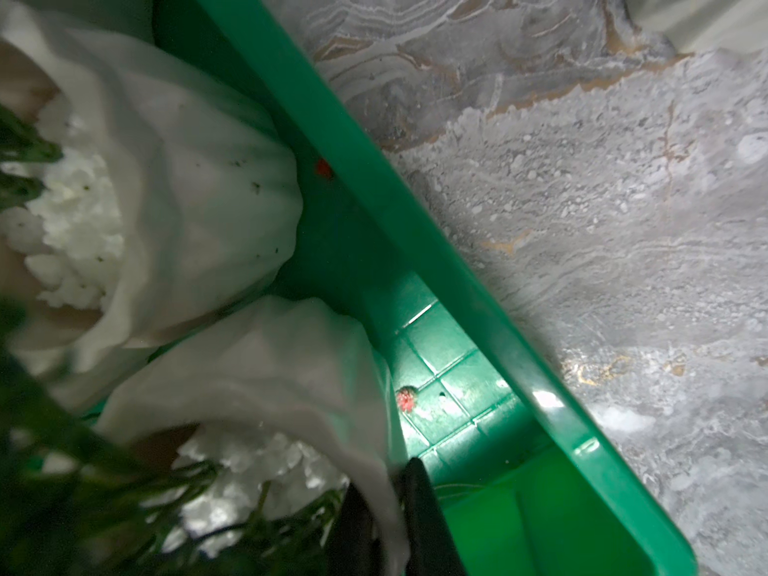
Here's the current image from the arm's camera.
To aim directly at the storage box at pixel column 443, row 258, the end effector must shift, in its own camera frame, up.
